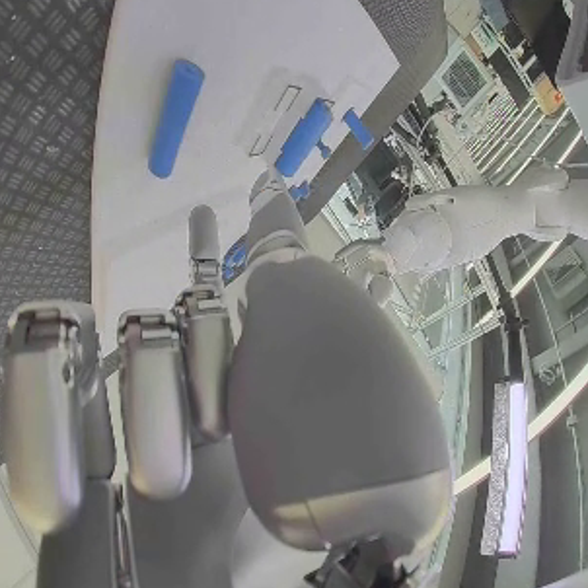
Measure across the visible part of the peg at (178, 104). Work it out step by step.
Real span: about 4.9 cm
Edge pixels: (159, 175), (190, 63)
Span in pixels = sqrt((190 - 159)^2 + (175 - 63)^2) = 116 px
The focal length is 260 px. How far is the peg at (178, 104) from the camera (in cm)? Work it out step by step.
Distance from the camera = focal length * real span / span in pixels = 260 * 4.9 / 116 = 11.0 cm
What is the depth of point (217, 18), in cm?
9.5
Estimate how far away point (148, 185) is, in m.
0.15
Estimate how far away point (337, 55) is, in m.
0.18
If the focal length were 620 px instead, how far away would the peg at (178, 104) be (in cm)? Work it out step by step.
Distance from the camera = focal length * real span / span in pixels = 620 * 4.9 / 116 = 26.2 cm
